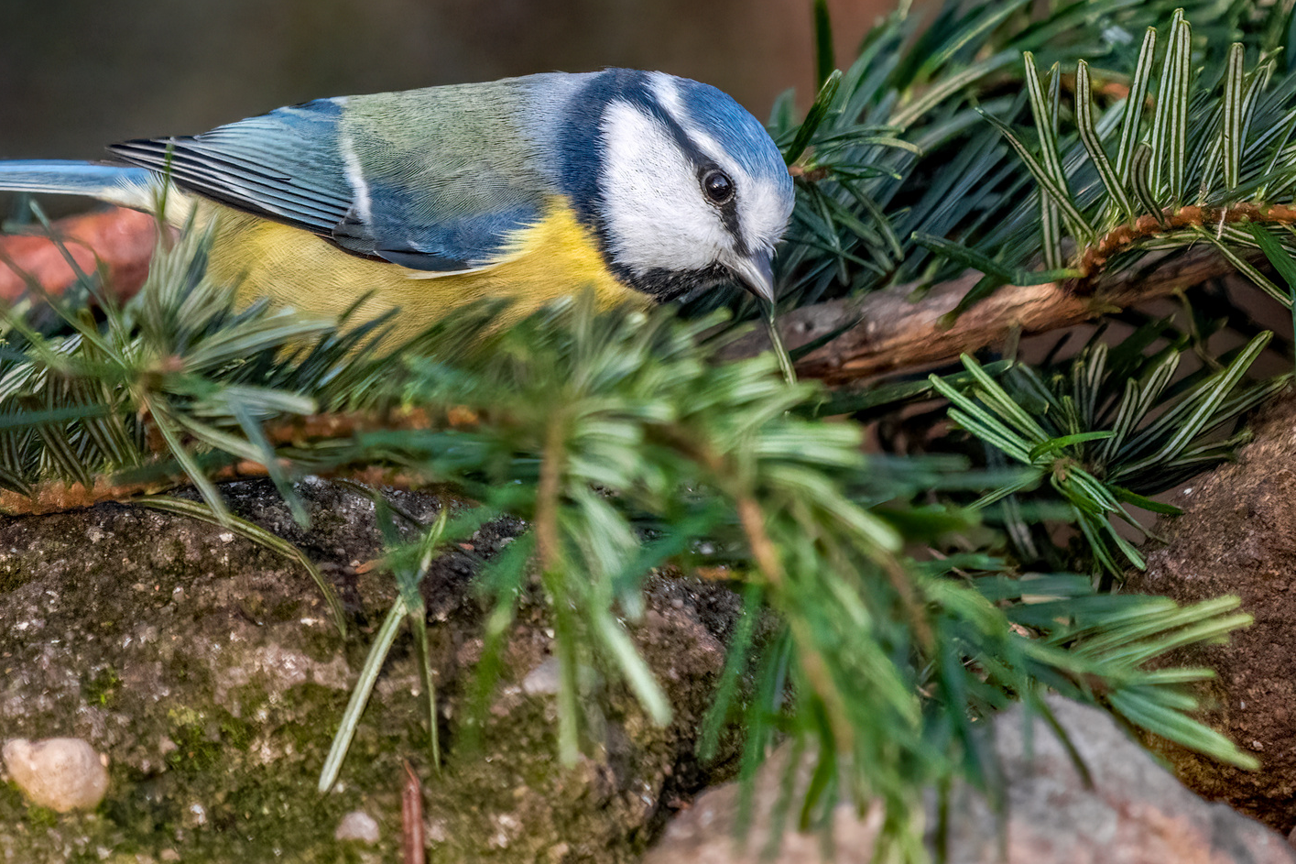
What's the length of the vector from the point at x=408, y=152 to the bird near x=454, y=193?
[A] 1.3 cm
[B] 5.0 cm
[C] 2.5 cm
A
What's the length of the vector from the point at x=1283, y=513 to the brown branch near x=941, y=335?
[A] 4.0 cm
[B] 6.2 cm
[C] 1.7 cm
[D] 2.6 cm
A
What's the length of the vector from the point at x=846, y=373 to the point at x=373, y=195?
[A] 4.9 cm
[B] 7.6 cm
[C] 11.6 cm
B
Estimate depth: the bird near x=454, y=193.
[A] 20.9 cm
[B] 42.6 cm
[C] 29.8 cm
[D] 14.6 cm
A
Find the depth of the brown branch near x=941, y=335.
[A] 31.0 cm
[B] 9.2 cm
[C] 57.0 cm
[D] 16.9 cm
D
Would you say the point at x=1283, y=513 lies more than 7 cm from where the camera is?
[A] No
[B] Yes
B
